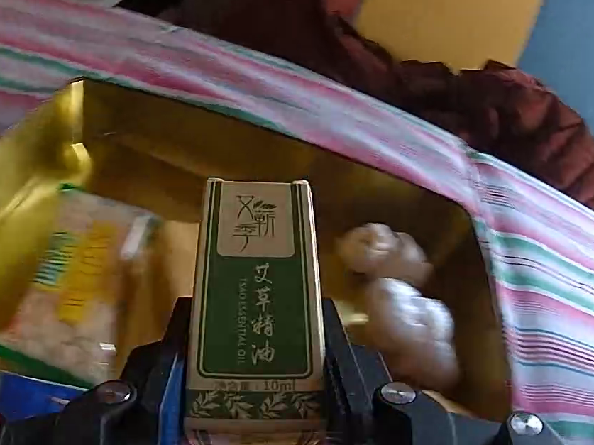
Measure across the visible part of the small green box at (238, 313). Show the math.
True size ≈ 3.0 cm
Edges: (192, 313), (321, 313)
Size in the image = 321 - 192 = 129 px
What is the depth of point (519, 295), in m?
0.296
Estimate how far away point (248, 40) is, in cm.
72.0
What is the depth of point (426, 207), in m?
0.265
